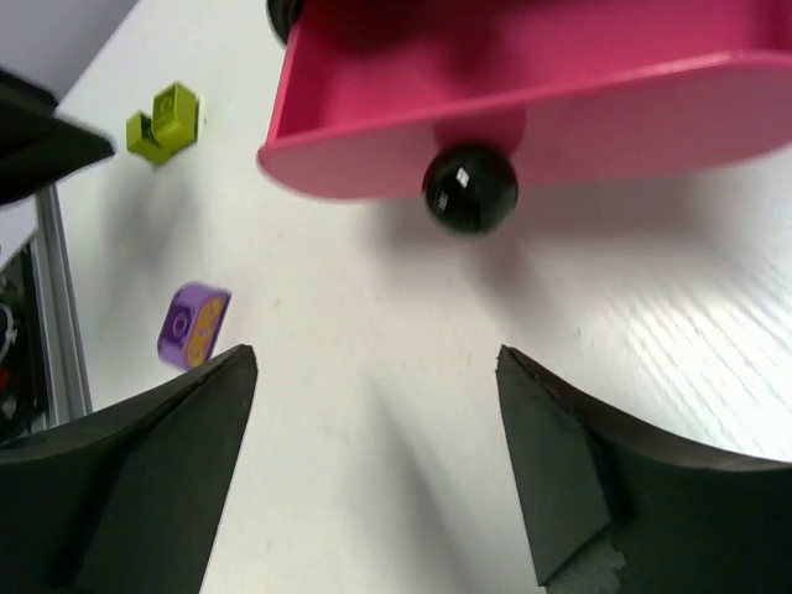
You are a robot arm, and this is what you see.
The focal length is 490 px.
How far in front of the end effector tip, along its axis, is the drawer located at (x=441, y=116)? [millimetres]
Something like 49 millimetres.
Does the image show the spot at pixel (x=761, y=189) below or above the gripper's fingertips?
In the image, the spot at pixel (x=761, y=189) is above the gripper's fingertips.
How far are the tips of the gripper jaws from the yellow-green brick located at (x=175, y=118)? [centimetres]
About 34.9 centimetres straight-line.
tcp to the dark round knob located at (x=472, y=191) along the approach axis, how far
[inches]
The dark round knob located at (x=472, y=191): 1.5 inches.
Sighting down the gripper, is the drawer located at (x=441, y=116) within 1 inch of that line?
no
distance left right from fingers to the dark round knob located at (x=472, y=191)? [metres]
It comes to 0.029 metres to the right.
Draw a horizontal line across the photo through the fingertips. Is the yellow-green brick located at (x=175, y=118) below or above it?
In the photo, the yellow-green brick located at (x=175, y=118) is above the fingertips.
